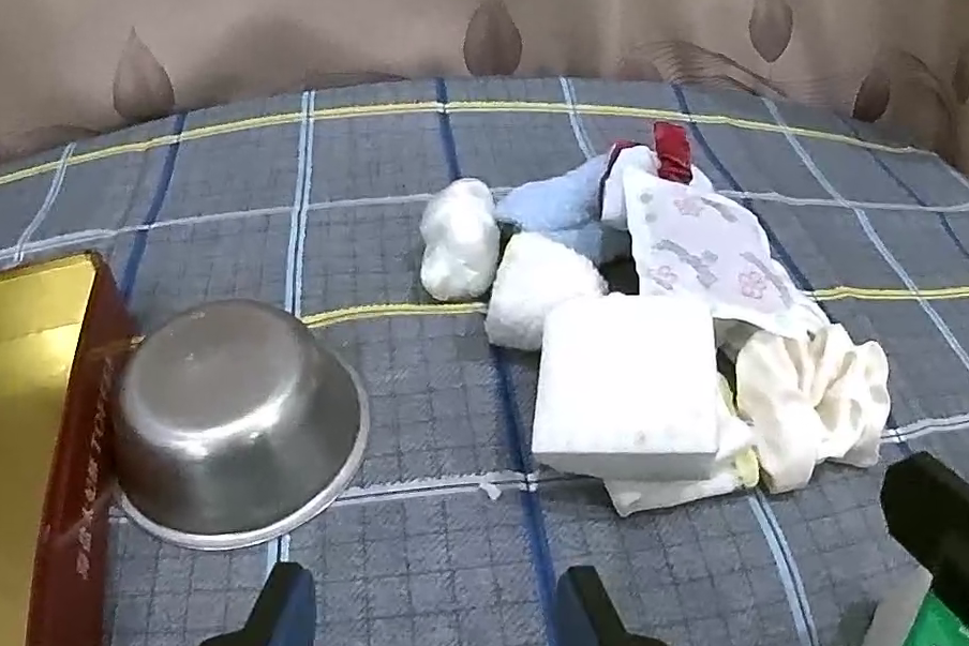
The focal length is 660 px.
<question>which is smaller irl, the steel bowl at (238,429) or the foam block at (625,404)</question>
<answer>The foam block.</answer>
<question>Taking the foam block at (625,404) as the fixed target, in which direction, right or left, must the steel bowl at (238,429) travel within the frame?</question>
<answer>Right.</answer>
